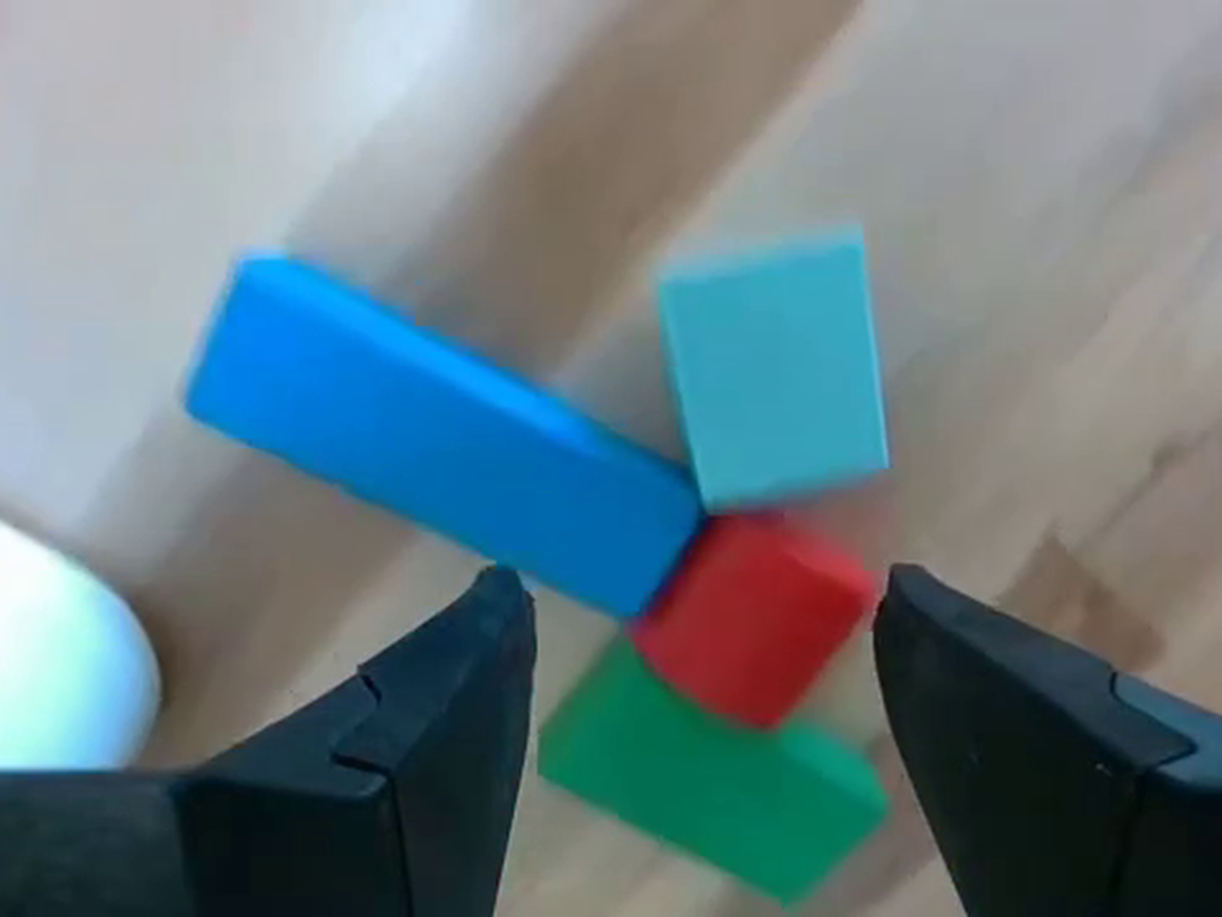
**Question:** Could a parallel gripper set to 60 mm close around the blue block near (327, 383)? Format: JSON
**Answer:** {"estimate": true}

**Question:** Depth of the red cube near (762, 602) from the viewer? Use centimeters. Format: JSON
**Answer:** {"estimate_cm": 13.2}

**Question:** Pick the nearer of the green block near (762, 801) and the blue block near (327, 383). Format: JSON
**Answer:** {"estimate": "blue block"}

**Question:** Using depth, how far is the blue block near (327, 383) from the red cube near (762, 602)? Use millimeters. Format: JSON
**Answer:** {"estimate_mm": 74}

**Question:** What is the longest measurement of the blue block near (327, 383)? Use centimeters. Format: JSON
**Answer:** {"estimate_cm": 7.4}

